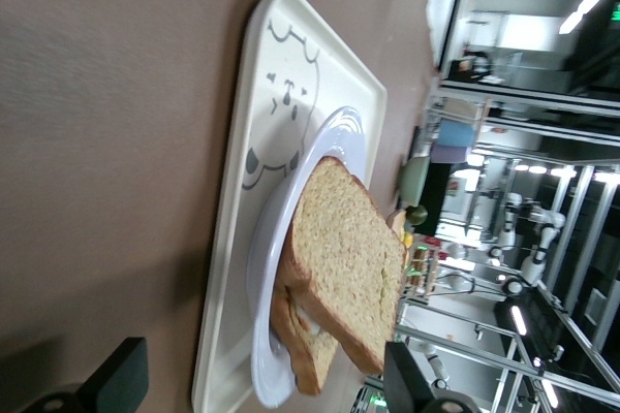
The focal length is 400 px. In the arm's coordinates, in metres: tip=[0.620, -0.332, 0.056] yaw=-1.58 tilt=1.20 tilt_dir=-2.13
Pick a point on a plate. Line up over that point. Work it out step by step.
Plate: pixel (340, 130)
Going straight down, the gripper lands at: (148, 315)
Error right in the picture ≈ 0.176 m
Error up in the picture ≈ 0.029 m
Picture right, in the arm's axes = (cos(yaw), sin(yaw)) = (cos(-1.58), sin(-1.58)) = (-0.009, -1.000)
Picture up, in the arm's axes = (-sin(yaw), cos(yaw)) = (1.000, -0.009)
Move = error right · picture right + error up · picture up = 0.176 · (-0.009, -1.000) + 0.029 · (1.000, -0.009) = (0.027, -0.176) m
Goal = tip + move = (0.620, -0.332) + (0.027, -0.176) = (0.647, -0.508) m
Distance to move = √(0.027² + (-0.176)²) = 0.178 m
Already lined up (within 0.02 m)? 0.178 ≥ 0.02, so no
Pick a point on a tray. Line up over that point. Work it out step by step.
Tray: pixel (269, 53)
Going straight down, the gripper lands at: (148, 315)
Error right in the picture ≈ 0.125 m
Error up in the picture ≈ 0.091 m
Picture right, in the arm's axes = (cos(yaw), sin(yaw)) = (cos(-1.58), sin(-1.58)) = (-0.009, -1.000)
Picture up, in the arm's axes = (-sin(yaw), cos(yaw)) = (1.000, -0.009)
Move = error right · picture right + error up · picture up = 0.125 · (-0.009, -1.000) + 0.091 · (1.000, -0.009) = (0.090, -0.126) m
Goal = tip + move = (0.620, -0.332) + (0.090, -0.126) = (0.710, -0.458) m
Distance to move = √(0.090² + (-0.126)²) = 0.155 m
Already lined up (within 0.02 m)? 0.155 ≥ 0.02, so no
